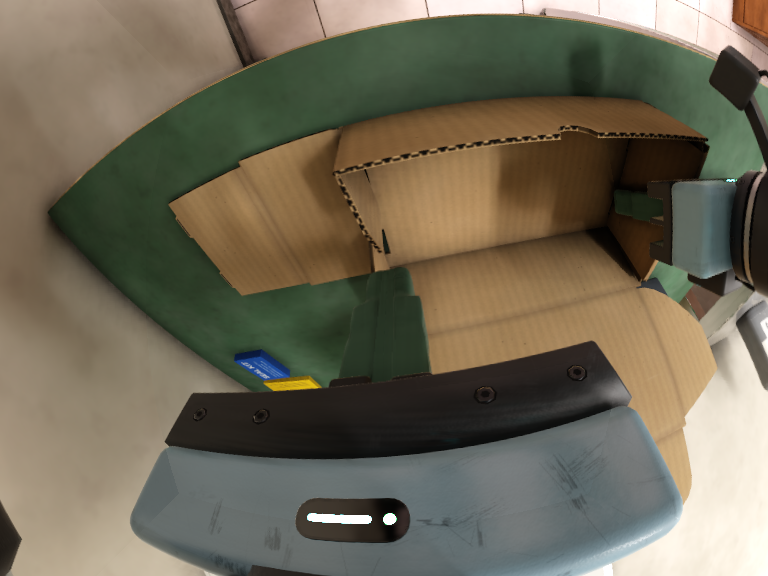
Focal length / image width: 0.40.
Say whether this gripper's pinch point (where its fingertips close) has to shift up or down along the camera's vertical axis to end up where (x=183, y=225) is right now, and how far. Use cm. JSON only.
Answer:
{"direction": "up", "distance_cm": 5.0}

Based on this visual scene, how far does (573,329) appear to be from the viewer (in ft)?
0.661

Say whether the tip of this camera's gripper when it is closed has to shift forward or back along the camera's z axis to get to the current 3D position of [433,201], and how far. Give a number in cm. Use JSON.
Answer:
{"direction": "forward", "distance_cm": 6.4}

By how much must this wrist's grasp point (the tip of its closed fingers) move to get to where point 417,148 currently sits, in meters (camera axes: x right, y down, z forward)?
(0.010, -0.057, -0.037)

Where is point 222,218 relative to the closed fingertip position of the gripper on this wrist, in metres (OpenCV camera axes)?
(-0.130, -0.053, 0.057)

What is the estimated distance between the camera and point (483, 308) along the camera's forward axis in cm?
22.8

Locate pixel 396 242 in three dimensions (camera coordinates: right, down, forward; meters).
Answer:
(0.010, -0.037, 0.246)

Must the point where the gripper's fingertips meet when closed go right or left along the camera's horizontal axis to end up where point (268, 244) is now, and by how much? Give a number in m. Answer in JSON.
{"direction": "left", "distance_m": 0.099}

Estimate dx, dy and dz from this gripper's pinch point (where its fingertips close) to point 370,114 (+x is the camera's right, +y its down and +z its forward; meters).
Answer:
(-0.012, -0.105, 0.012)

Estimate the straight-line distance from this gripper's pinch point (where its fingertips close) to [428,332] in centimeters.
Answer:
8.9

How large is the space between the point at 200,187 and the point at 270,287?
0.120m

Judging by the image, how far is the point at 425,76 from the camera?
147mm

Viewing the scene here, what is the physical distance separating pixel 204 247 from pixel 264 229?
0.205 ft

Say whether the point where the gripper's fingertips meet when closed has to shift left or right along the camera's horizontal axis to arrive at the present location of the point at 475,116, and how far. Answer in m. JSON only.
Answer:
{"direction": "right", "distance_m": 0.043}

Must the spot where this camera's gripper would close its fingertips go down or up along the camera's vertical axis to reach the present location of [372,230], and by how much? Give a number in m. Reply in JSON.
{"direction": "up", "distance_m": 0.030}

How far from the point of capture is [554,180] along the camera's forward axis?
7.97 inches

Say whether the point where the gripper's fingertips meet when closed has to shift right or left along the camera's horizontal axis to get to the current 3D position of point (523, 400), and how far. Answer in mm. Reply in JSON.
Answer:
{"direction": "right", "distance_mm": 23}

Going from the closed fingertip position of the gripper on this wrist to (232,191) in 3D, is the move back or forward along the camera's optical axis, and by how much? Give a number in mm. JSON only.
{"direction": "forward", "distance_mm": 40}

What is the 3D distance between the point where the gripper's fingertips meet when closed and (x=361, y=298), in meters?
0.160

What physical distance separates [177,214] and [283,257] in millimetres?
99
